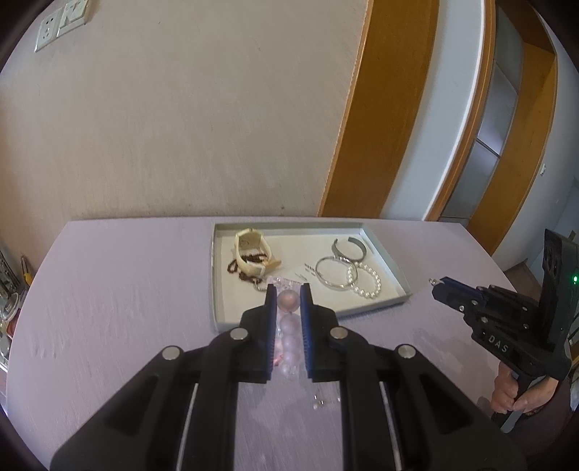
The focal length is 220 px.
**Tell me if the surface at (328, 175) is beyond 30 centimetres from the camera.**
Yes.

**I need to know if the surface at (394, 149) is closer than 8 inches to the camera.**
No.

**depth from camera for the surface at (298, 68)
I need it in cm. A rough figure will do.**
29 centimetres.

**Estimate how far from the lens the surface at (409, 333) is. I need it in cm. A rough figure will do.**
28 centimetres.

